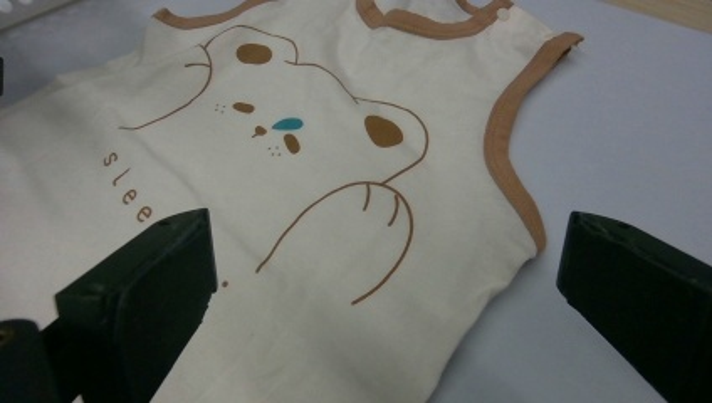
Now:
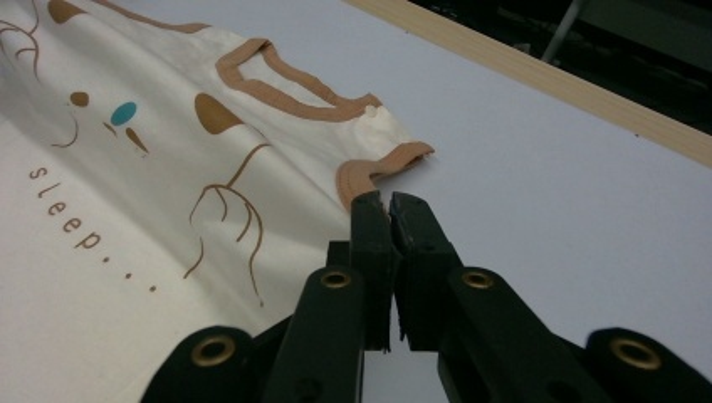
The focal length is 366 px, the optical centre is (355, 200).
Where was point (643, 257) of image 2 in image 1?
out of view
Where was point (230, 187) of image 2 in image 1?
moved
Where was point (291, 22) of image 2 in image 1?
out of view
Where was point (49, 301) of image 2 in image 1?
hidden
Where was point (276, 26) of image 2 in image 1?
out of view
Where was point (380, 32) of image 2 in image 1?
out of view
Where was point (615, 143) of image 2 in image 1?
out of view
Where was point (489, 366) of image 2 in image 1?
on the gripper
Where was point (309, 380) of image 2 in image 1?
on the gripper
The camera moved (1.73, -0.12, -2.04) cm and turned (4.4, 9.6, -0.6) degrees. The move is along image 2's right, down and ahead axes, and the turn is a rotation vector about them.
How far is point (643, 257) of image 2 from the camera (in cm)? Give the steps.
In image 1: out of view, so can't triangulate
Depth ≈ 20.2 cm
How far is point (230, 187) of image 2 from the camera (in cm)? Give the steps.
In image 1: it moved, so can't triangulate
Depth ≈ 16.5 cm
